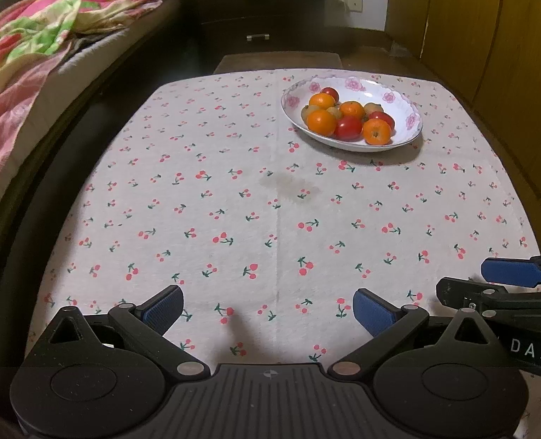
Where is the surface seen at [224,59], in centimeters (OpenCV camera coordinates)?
(-10.9, -38.2, 54.3)

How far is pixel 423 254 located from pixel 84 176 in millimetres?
452

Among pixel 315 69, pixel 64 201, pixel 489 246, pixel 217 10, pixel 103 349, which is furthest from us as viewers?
pixel 217 10

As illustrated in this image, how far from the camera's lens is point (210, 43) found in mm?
918

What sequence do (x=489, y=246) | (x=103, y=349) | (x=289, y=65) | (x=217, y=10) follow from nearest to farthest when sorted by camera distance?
(x=103, y=349) → (x=489, y=246) → (x=289, y=65) → (x=217, y=10)

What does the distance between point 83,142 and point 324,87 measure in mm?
386

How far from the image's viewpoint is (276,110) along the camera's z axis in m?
0.36

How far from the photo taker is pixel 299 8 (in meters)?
0.81

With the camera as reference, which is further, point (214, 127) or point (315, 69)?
point (315, 69)

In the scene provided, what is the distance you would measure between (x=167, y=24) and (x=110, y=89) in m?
0.47

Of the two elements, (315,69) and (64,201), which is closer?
(64,201)

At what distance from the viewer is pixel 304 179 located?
0.28 meters

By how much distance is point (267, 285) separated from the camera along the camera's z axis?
21.3cm

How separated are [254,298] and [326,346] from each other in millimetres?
70

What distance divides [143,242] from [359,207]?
0.718 ft

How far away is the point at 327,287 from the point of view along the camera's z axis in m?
0.21

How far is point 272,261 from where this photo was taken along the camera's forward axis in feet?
0.74

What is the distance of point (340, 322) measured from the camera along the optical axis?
19.1 cm

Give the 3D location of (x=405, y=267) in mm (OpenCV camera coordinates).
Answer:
(121, 42, 212)

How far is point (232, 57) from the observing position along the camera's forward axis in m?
0.55

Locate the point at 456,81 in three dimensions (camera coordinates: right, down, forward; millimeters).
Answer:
(706, -534, 719)

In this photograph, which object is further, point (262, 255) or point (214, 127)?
point (214, 127)

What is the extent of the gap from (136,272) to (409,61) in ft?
4.64
